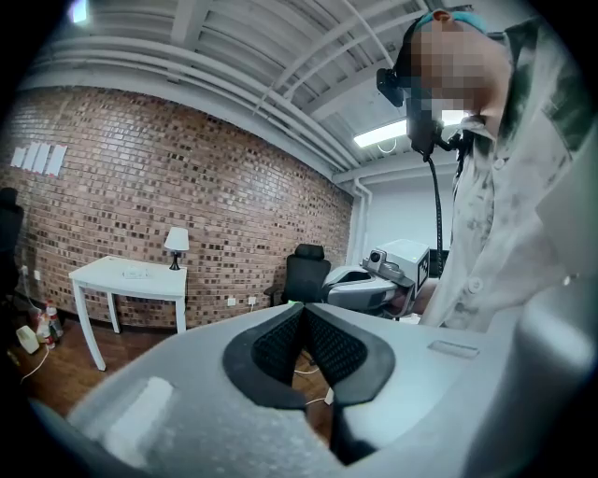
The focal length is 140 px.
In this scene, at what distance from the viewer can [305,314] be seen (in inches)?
3.90

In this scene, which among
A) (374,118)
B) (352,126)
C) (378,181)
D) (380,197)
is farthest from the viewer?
(380,197)

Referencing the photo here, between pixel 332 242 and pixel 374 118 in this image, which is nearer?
pixel 374 118

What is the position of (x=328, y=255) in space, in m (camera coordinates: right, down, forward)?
(0.491, 0.333, 2.449)

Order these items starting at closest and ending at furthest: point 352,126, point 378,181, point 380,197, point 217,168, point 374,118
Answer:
1. point 217,168
2. point 374,118
3. point 352,126
4. point 378,181
5. point 380,197

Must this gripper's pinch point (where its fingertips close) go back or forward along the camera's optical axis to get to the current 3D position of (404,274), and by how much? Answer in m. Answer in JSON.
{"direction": "forward", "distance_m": 0.073}

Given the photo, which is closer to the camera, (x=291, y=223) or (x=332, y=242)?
(x=291, y=223)

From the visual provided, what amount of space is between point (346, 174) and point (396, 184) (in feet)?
2.981

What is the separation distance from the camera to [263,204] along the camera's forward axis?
159.5cm

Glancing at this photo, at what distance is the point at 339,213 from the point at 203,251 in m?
2.257

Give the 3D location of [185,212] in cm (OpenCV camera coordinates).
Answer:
(-105.6, -22.2, 107.6)

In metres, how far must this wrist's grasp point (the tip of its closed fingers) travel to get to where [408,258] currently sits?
0.175

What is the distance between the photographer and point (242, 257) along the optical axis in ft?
4.838

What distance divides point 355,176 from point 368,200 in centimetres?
54.5

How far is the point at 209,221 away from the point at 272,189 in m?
0.809

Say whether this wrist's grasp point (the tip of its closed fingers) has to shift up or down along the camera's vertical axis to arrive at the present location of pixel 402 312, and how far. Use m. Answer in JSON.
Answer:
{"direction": "down", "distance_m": 0.065}

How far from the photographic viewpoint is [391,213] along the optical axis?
6.844 feet

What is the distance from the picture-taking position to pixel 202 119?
1.024 metres

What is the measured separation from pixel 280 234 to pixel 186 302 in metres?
1.304

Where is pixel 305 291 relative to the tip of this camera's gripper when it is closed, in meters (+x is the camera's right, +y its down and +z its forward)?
(0.040, 0.546, 1.357)

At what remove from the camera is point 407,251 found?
20.0cm

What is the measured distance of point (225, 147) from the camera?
48.92 inches

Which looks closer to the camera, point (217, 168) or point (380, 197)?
point (217, 168)

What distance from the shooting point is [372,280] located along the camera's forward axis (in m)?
0.189

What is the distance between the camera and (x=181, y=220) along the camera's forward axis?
3.481ft

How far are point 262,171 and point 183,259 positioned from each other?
1258 millimetres

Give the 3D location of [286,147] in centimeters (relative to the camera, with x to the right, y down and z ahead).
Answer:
(-19.2, -120.0, 171.8)
